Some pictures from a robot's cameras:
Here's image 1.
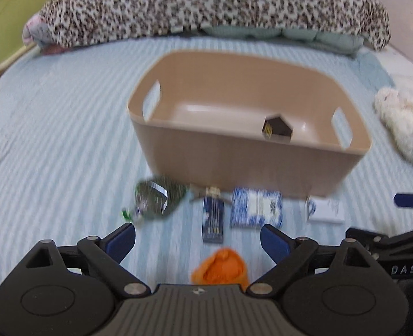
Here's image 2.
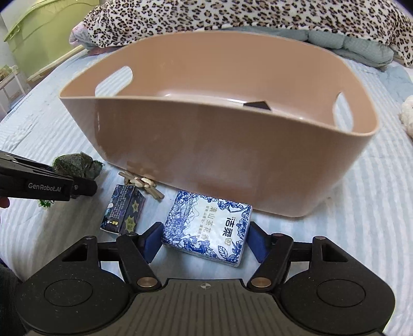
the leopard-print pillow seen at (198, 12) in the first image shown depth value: 56.6 cm
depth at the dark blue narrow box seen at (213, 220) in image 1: 23.2 cm
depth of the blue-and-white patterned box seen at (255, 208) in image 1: 24.6 cm
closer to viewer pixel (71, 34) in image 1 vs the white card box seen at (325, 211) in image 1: the white card box seen at (325, 211) in image 1
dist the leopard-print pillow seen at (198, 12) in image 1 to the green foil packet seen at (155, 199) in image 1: 63.2 cm
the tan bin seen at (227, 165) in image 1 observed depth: 23.0 cm
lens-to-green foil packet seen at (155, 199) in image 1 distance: 24.4 cm
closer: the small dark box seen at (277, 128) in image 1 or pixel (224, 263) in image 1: pixel (224, 263) in image 1
